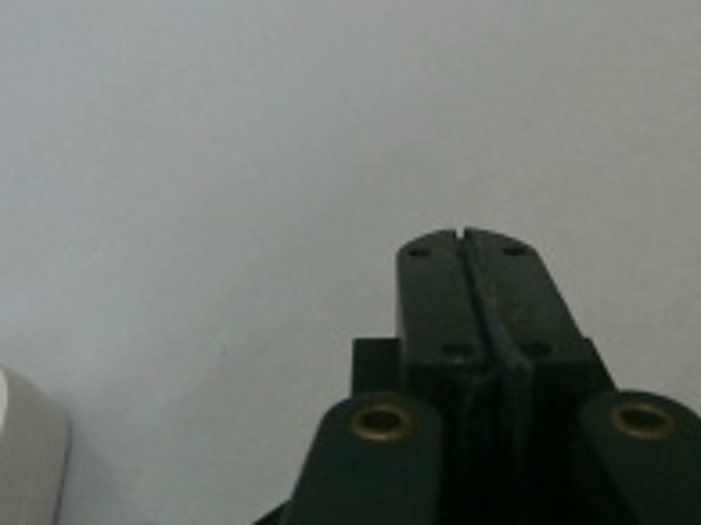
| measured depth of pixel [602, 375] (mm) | 80 |
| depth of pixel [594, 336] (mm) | 179 |
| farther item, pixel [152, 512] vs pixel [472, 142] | pixel [472, 142] |
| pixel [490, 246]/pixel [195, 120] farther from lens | pixel [195, 120] |
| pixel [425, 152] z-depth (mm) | 210 |
